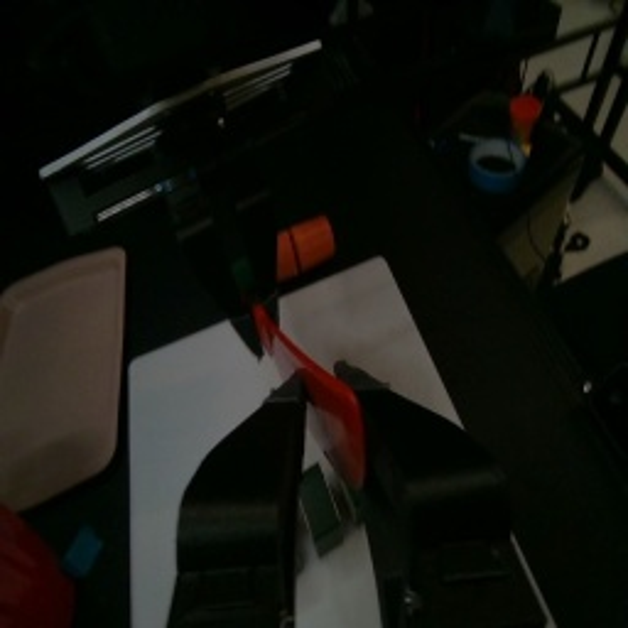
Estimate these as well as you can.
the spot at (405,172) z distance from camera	44.1cm
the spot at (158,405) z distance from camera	33.1cm
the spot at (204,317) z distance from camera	37.4cm
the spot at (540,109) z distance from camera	78.0cm
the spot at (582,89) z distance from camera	189.1cm
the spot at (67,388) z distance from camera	35.4cm
